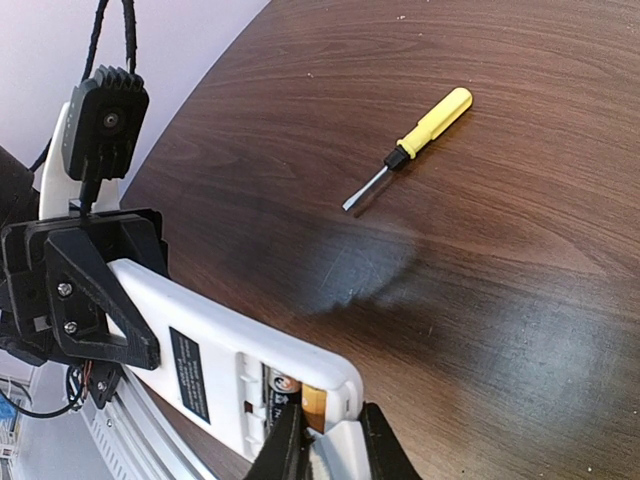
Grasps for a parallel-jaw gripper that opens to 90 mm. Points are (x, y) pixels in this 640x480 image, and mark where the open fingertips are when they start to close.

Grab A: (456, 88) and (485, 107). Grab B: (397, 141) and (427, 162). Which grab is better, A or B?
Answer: B

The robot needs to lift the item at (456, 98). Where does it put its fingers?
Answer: [[401, 121], [454, 155]]

